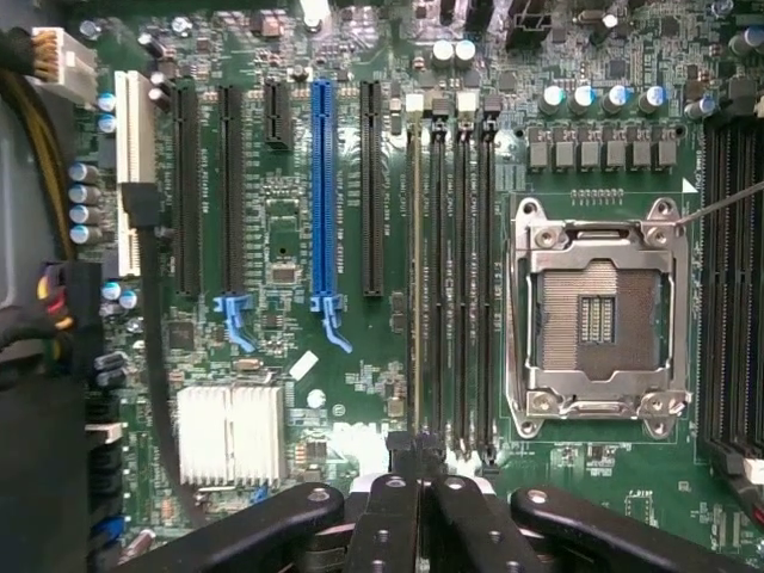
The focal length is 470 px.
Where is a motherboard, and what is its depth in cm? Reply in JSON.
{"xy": [425, 197], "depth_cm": 20.3}
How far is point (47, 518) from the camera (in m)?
0.170
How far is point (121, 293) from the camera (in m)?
0.208
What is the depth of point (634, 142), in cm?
19.1
